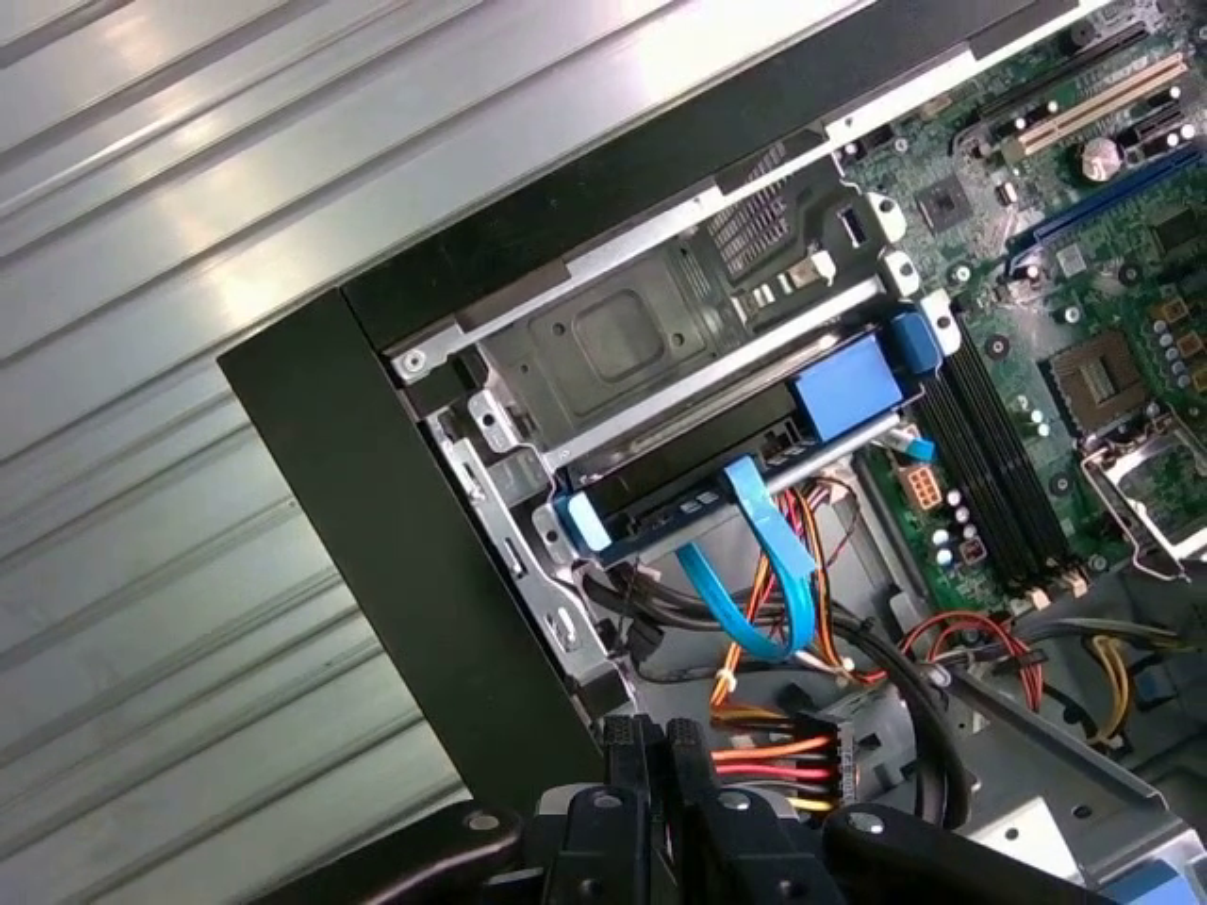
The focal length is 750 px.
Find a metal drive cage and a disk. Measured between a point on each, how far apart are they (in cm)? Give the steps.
Metal drive cage: pixel (623, 340), depth ≈ 35.6 cm
Disk: pixel (843, 394), depth ≈ 20.9 cm
Offset in the image plane ≈ 7.0 cm
Depth offset = 35.6 - 20.9 = 14.7 cm
Total distance = √(offset in the image plane² + depth offset²) = √(7.0² + 14.7²) = 16.3 cm
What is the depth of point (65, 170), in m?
0.34
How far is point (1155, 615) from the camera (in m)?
0.36
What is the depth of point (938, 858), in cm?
9.7
